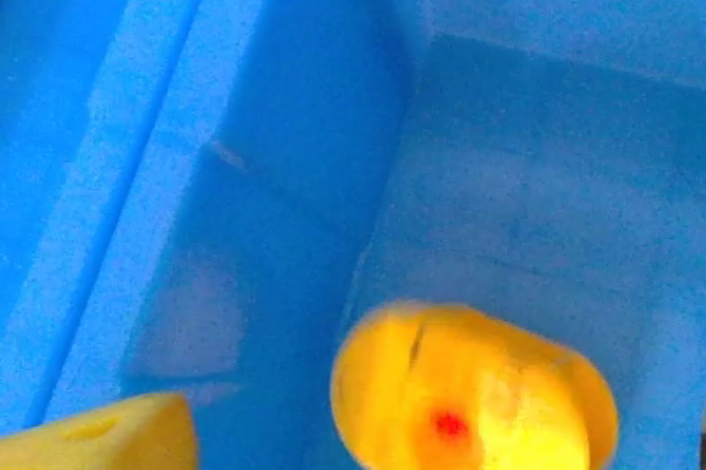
What's the left-right separation from the fingertips to the blurred yellow lego at [470, 425]? Reply in plain English.
Lining my fingers up with the blurred yellow lego at [470, 425] takes a sideways move of 0.6 centimetres to the right.
How far ahead of your fingertips is the blurred yellow lego at [470, 425], counting only the way the gripper faces? Reply in plain English.
In the gripper's forward direction, the gap from the tips to the blurred yellow lego at [470, 425] measures 4.4 centimetres.
